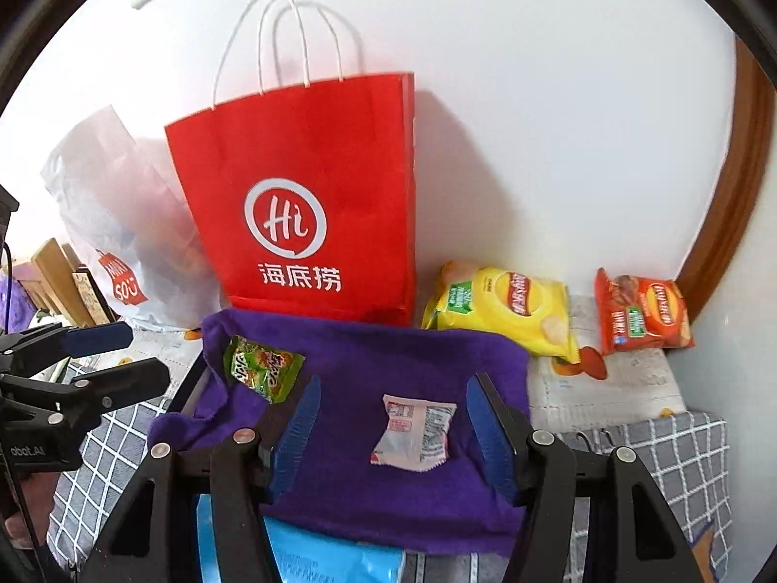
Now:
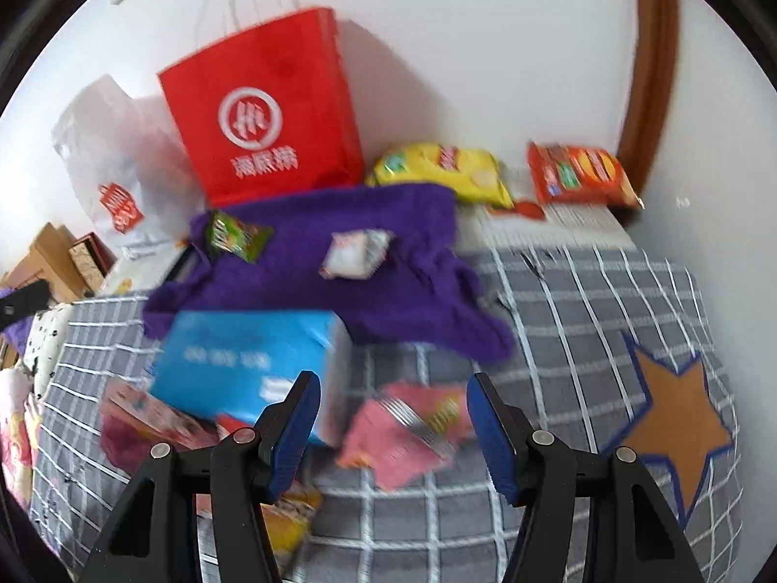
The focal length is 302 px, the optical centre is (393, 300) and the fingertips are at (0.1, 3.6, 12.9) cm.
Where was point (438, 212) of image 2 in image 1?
[511, 388]
